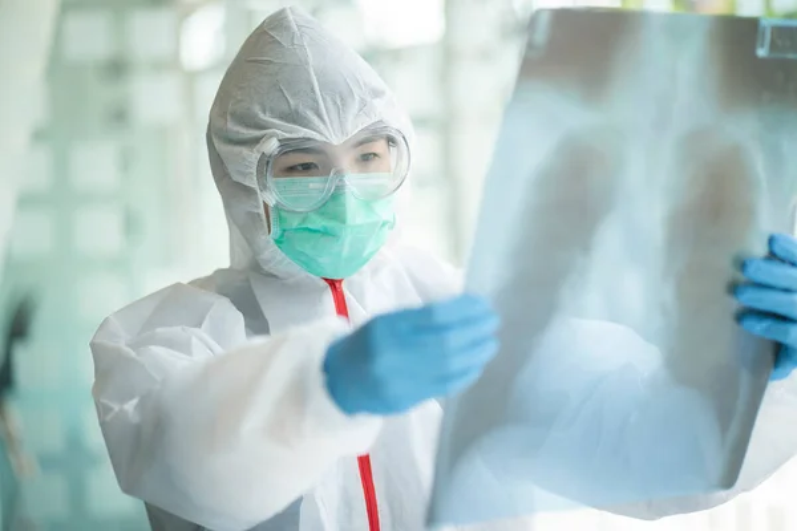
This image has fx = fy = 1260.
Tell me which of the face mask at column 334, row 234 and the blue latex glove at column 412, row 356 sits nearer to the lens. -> The blue latex glove.
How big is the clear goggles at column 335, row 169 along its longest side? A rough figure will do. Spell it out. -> Sixteen centimetres.
